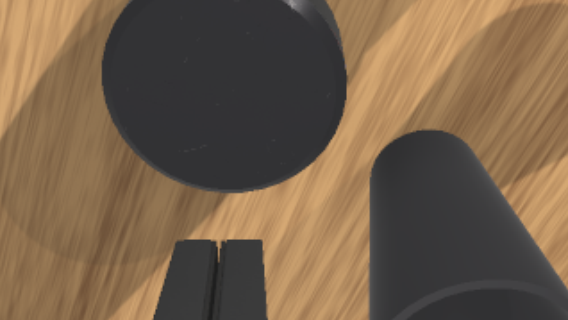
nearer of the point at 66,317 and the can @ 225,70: can @ 225,70
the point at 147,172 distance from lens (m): 0.29
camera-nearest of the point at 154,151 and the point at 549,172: point at 154,151
